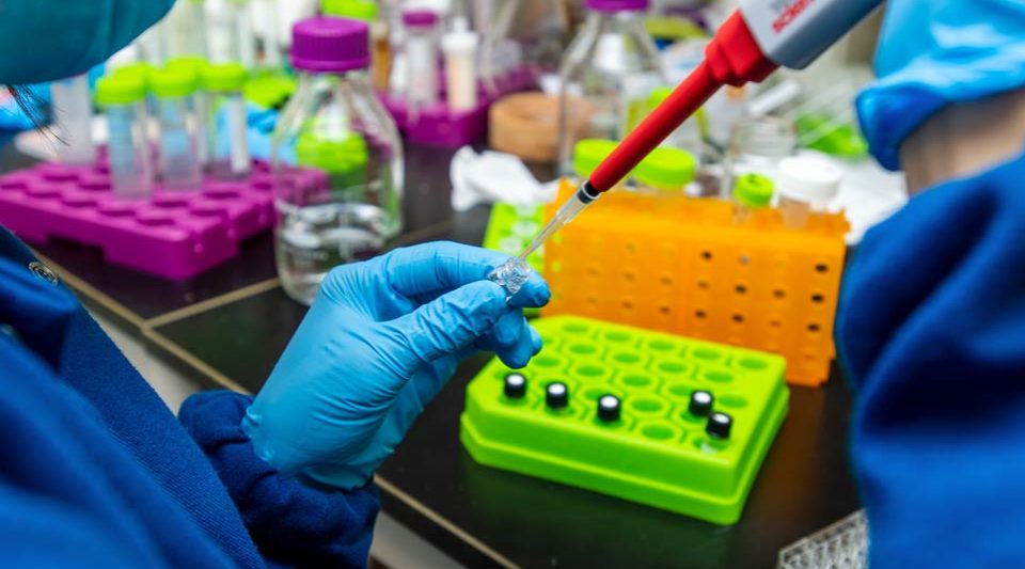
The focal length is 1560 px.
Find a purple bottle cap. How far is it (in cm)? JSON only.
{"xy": [330, 45], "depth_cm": 95.8}
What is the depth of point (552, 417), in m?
0.811
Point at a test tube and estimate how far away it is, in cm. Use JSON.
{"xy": [126, 135], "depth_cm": 105.0}
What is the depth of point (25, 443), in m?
0.548
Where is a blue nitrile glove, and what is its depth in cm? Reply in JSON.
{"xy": [383, 356], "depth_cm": 72.3}
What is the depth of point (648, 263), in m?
0.907
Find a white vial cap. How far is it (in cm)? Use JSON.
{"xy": [808, 178], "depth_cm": 89.8}
